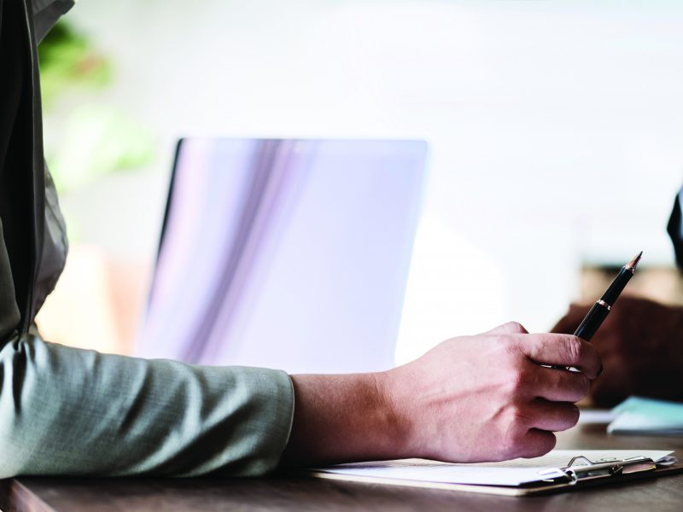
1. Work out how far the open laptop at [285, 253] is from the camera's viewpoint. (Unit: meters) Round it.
~0.95m
